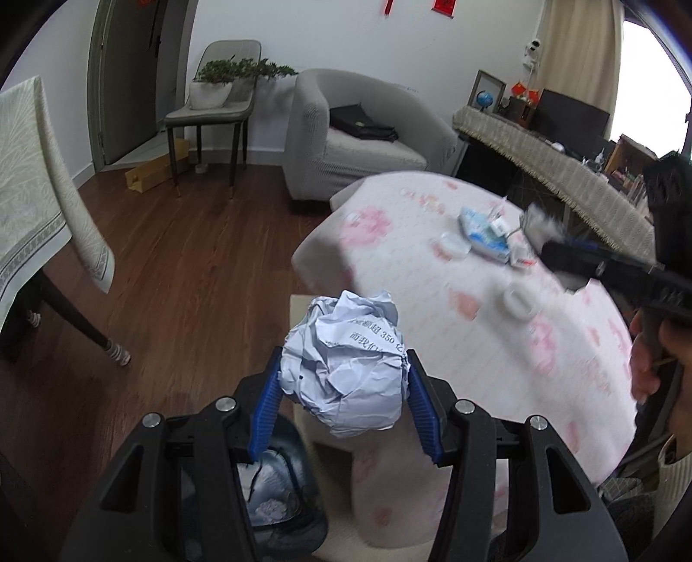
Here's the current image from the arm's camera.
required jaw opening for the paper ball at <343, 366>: 50 mm.
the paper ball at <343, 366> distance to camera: 93 mm.
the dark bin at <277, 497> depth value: 412 mm.
